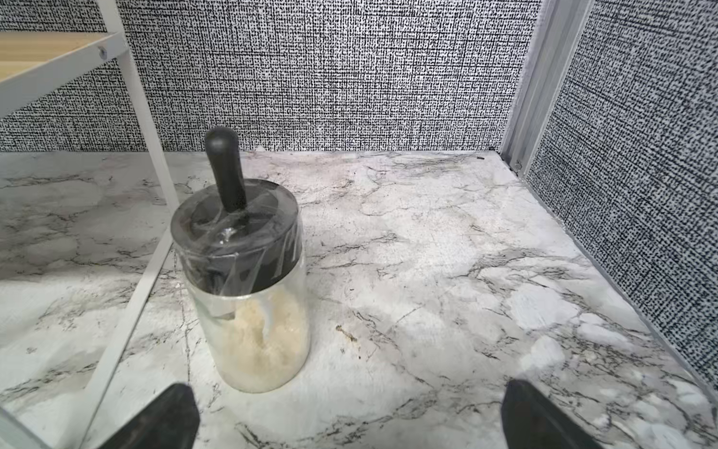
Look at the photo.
- the surface at (312, 115) distance from viewpoint: 473 mm
- more distant of the surface at (661, 276) / the surface at (407, 56): the surface at (407, 56)
- the surface at (562, 236) z distance from camera: 343 mm
- Distance (the surface at (407, 56), the surface at (160, 57)): 332 mm
- range to the surface at (562, 203): 446 mm
- the surface at (160, 57) depth from viewpoint: 417 mm
- the surface at (575, 11) range from camera: 394 mm
- the surface at (575, 11) ↔ the surface at (312, 115) distance: 353 mm
